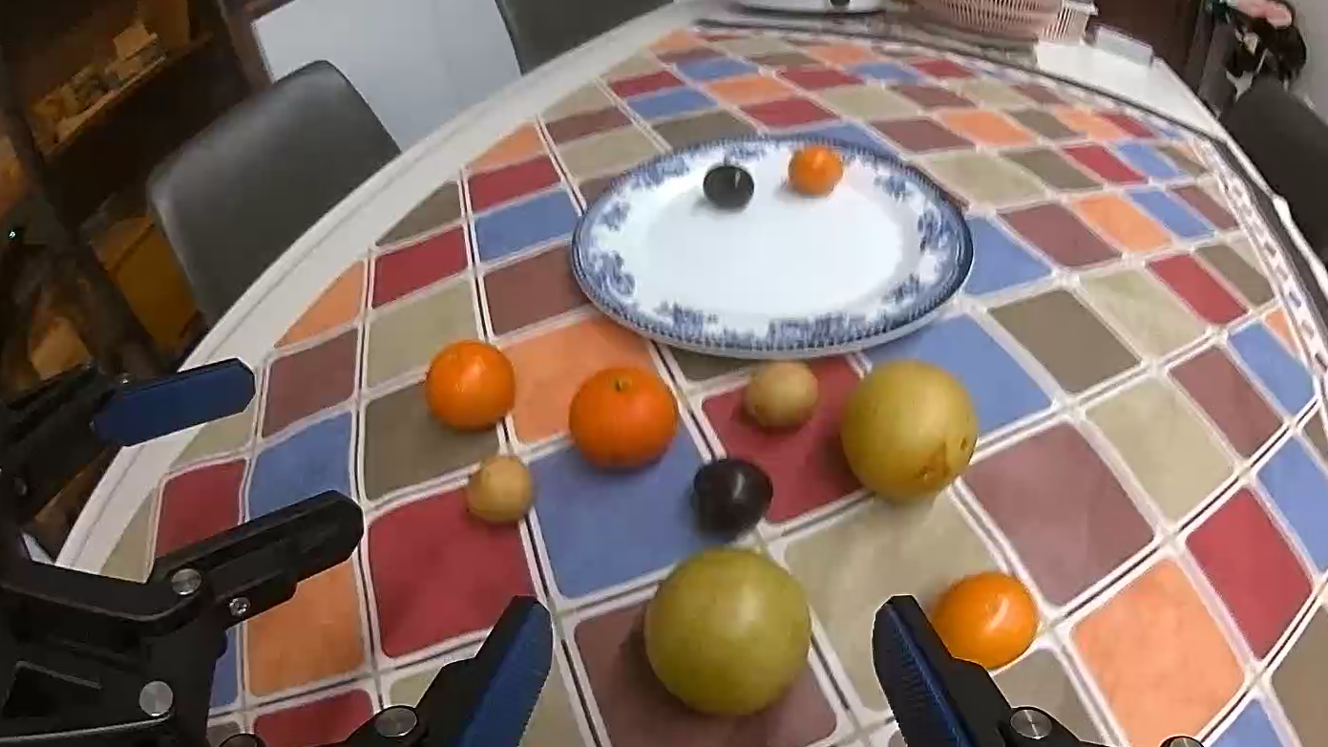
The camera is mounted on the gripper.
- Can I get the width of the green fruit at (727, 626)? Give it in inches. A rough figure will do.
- 2 in.
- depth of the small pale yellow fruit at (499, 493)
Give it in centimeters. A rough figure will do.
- 20 cm.
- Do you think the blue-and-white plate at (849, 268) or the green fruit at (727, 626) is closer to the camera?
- The green fruit.
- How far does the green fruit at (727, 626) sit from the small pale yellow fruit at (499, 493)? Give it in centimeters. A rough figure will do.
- 10 cm.
